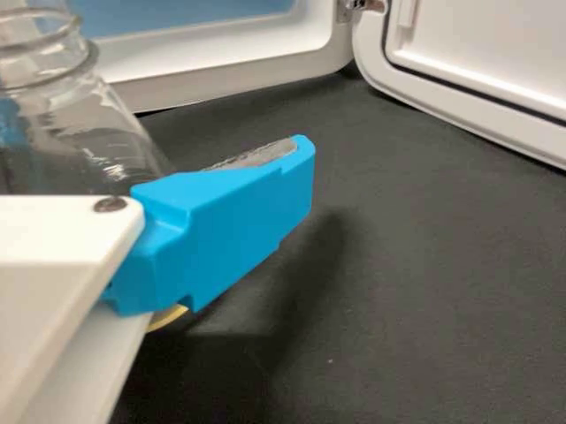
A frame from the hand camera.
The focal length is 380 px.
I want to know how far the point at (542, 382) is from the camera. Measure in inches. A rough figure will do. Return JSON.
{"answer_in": 6}
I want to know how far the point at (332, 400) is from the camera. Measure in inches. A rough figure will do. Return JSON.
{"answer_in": 6}
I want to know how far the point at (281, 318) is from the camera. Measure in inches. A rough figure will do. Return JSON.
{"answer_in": 7}
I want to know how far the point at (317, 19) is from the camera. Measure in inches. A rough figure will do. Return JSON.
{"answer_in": 12}
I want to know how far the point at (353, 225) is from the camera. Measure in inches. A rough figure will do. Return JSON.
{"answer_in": 8}
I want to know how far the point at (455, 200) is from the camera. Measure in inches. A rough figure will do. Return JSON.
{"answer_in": 8}
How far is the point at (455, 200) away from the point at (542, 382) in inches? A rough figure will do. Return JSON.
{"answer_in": 4}
